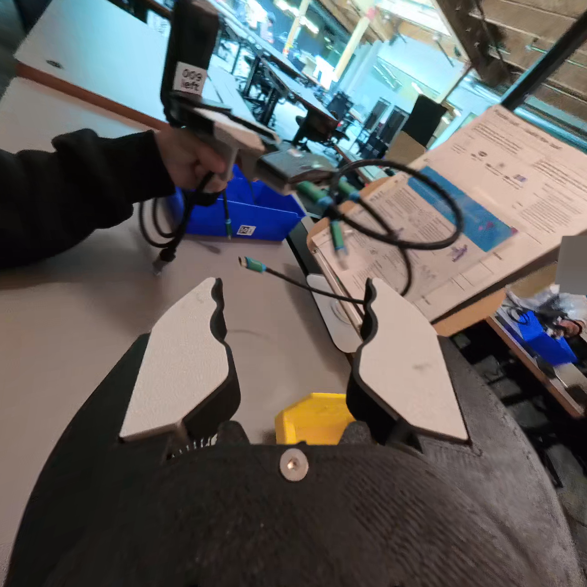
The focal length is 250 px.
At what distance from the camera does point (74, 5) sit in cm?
96.1

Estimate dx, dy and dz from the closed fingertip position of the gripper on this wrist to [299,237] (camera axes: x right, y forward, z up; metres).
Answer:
(0.017, 0.614, 0.164)

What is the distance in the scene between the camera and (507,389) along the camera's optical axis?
2393 mm

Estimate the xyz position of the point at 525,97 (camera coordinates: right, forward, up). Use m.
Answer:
(0.598, 0.636, 0.508)

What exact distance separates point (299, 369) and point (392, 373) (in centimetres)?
38.8

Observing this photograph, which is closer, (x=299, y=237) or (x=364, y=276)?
(x=364, y=276)

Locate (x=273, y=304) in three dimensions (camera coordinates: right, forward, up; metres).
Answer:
(-0.043, 0.516, -0.022)

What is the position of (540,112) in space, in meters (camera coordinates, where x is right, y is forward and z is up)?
(4.831, 4.819, 3.538)

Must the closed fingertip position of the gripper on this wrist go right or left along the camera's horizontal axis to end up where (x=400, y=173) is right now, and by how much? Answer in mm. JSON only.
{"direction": "right", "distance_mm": 223}

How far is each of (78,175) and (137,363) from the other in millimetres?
319

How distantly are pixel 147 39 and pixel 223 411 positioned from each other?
1801 mm

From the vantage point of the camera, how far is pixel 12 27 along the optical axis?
2.073 metres

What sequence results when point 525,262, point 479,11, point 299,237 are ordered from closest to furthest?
point 525,262, point 299,237, point 479,11

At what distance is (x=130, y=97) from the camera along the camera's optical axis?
71.3 centimetres

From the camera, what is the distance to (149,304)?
1.234ft

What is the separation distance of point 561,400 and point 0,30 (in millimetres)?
4439

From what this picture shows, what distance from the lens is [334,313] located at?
23.67 inches

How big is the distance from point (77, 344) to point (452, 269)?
0.553 m

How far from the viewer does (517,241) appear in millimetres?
389

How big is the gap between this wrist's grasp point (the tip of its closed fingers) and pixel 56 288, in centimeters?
35.9

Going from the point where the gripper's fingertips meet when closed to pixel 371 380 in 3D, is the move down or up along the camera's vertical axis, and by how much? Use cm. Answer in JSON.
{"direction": "down", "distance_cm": 3.3}

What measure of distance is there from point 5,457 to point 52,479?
28.5cm

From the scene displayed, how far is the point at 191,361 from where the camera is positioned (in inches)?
3.05

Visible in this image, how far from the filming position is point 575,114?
14.486 ft

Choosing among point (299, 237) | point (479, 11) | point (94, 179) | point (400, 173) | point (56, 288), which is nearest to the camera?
point (94, 179)

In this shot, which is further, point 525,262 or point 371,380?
point 525,262

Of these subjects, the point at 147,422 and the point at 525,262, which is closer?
the point at 147,422
